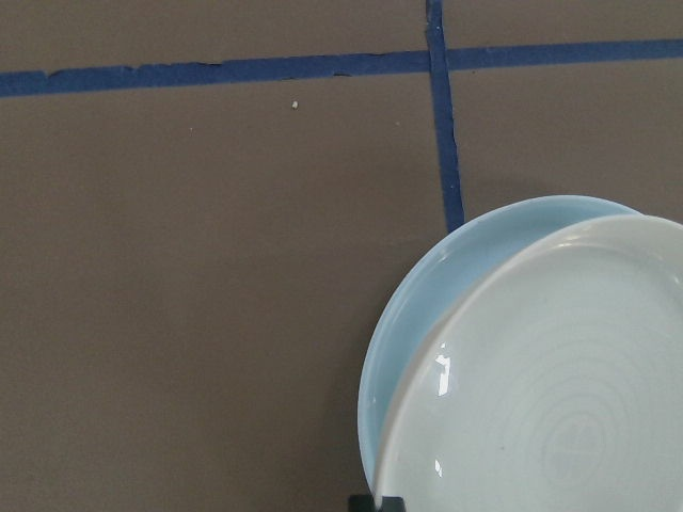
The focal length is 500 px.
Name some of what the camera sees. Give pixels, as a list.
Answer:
- pale blue plate (411, 319)
- ringed plate (554, 405)

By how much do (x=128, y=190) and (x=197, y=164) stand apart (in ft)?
0.105

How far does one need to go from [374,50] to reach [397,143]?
46 mm

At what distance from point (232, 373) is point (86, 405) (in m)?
0.063

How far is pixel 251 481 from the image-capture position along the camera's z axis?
9.19 inches

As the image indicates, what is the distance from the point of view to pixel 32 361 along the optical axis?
21.5 cm

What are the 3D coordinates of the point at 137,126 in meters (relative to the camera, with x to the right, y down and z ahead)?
(-0.090, -0.062, 0.222)

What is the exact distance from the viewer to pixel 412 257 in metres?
0.249

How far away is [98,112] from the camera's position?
218mm

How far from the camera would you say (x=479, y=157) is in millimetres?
257

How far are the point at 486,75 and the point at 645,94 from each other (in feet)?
0.315

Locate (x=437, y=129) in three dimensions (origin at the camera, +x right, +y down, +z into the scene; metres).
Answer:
(0.048, -0.068, 0.251)

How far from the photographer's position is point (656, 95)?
0.278 meters

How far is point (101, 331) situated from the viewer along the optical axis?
0.221m

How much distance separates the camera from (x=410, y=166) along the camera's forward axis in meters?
0.249
